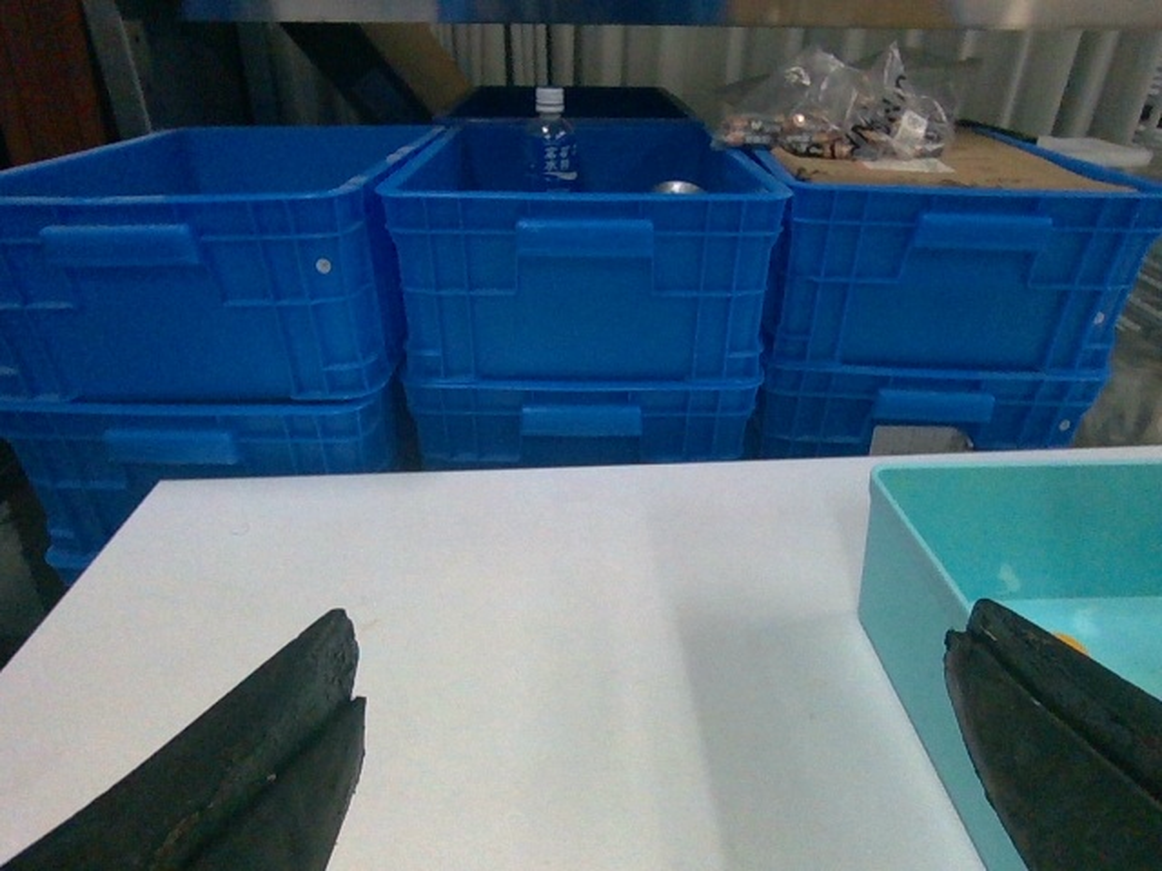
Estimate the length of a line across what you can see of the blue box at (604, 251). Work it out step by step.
Actual size ≈ 28.9 cm
Endpoints: (398, 251), (770, 251)
Size in the image = 770 − 398 = 372 px
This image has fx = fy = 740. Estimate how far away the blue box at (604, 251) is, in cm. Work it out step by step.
Depth = focal length × actual size / size in the image = 740 × 28.9 / 372 = 57.5 cm
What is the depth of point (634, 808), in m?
0.340
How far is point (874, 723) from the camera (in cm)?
38.3
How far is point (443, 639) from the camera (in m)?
0.437
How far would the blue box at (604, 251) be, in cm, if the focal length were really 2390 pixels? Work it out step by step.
Depth = focal length × actual size / size in the image = 2390 × 28.9 / 372 = 185.7 cm
